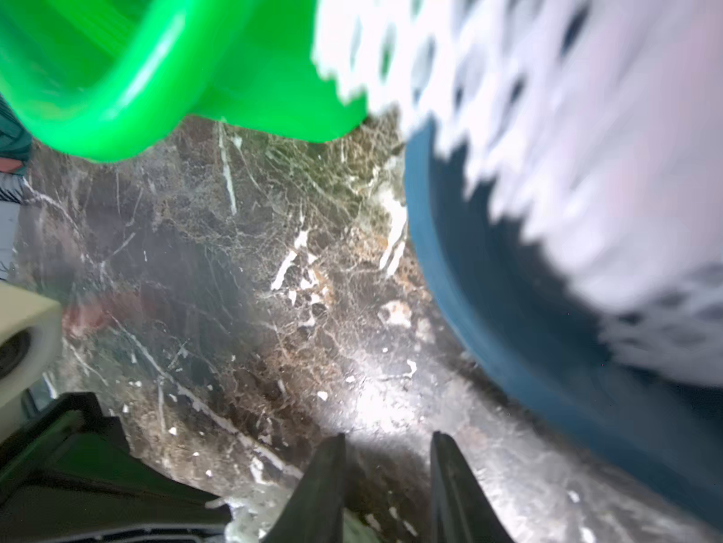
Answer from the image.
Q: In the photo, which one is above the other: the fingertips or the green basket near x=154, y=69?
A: In the photo, the green basket near x=154, y=69 is above the fingertips.
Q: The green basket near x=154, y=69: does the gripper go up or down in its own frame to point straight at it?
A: The gripper should go up.
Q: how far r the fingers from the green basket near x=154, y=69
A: Around 10.6 cm, I'd say.
